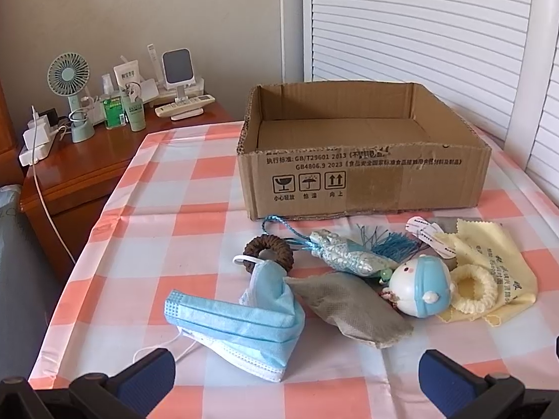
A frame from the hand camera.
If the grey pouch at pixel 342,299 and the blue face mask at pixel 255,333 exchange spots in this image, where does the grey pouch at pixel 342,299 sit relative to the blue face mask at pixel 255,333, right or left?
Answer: Left
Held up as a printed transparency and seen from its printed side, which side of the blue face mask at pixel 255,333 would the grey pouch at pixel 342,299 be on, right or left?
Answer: Right
